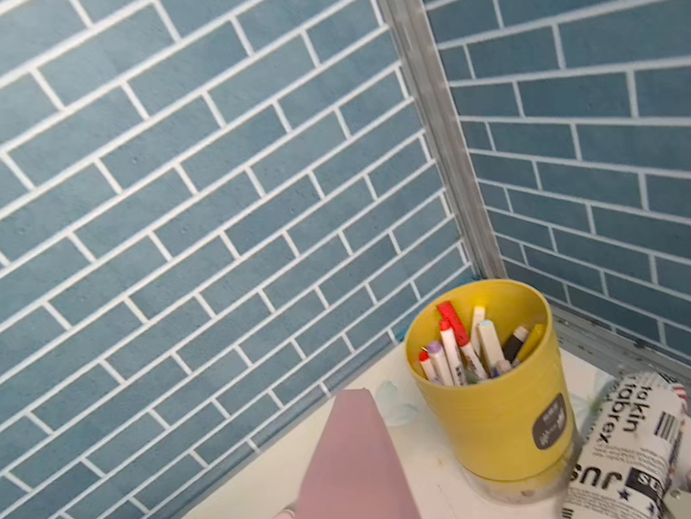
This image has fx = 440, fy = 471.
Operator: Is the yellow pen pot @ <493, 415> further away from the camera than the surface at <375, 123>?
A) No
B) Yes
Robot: A)
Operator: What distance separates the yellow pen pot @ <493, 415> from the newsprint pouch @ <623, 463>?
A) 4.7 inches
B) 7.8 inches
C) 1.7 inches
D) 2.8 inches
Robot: A)
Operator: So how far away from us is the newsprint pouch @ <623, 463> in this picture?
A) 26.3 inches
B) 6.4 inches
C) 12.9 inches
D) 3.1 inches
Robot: C)
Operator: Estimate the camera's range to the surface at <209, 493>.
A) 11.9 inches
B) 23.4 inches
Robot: B)
